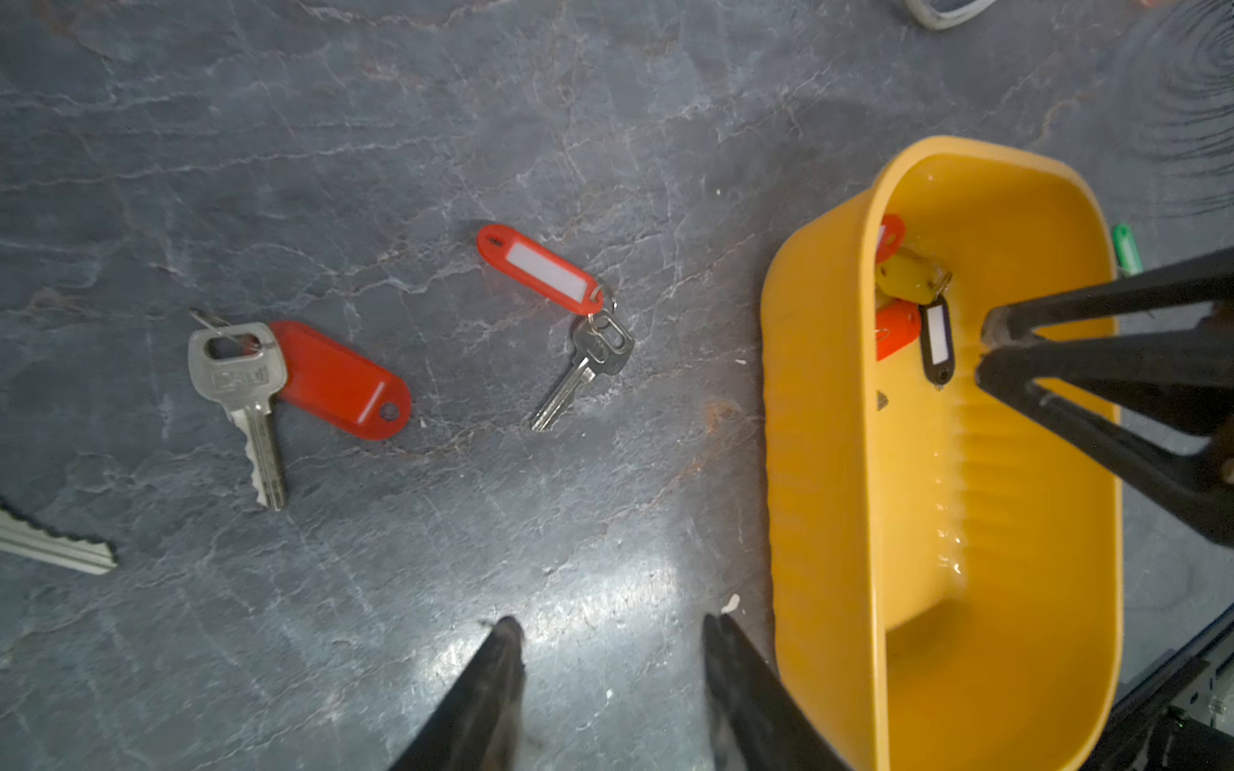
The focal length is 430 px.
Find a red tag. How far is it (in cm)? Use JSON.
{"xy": [511, 252], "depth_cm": 15.3}
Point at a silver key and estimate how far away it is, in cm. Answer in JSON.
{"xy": [241, 381], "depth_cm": 12.9}
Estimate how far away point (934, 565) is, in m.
0.249
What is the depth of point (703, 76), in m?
0.190
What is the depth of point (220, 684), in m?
0.130
